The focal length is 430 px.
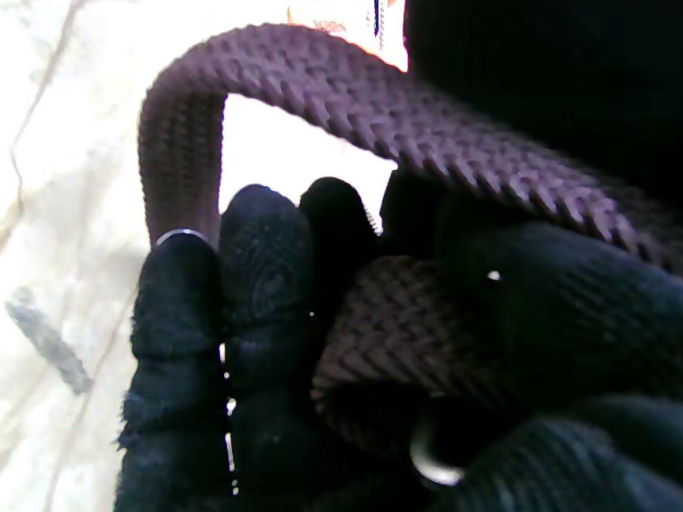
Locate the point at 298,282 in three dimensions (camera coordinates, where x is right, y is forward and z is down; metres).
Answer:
(-0.009, 0.095, 0.006)

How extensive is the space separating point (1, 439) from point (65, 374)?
0.087 feet

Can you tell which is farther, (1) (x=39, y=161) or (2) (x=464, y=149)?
(1) (x=39, y=161)

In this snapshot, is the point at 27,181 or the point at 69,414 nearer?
the point at 27,181

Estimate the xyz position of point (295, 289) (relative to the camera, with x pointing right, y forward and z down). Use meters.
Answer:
(-0.010, 0.095, 0.007)

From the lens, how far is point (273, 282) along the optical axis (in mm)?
94

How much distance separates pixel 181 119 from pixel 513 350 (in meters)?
0.081

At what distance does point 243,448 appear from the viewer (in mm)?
86

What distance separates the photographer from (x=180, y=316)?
94 millimetres

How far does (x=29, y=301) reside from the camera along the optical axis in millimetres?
152

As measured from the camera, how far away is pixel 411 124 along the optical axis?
0.248 ft

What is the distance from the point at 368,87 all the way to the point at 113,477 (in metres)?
0.203

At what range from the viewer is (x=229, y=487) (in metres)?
0.083

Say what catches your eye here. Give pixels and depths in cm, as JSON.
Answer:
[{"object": "belt", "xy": [355, 100], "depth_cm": 7.8}]

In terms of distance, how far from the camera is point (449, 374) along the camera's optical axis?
0.071m

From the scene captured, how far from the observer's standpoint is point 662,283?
55 mm

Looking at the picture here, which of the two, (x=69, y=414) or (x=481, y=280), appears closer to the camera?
(x=481, y=280)

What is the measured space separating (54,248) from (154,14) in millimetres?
104
